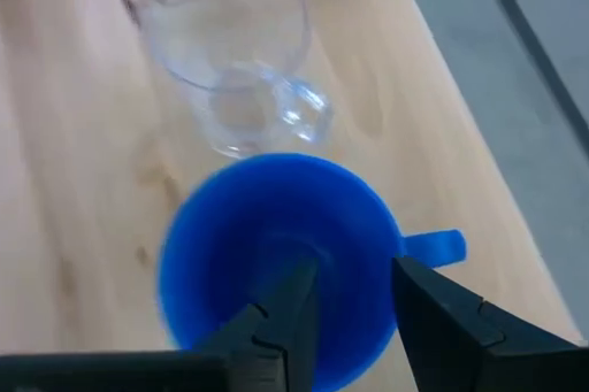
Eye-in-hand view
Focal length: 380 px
If this scene were split into depth-ordered layers for compositing, would the layer for the blue mug sit above the layer for the handle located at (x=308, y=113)? yes
In 'the handle is ___ the camera than the blue mug', which phrase, closer to or farther from, would make the sentence wrong? closer to
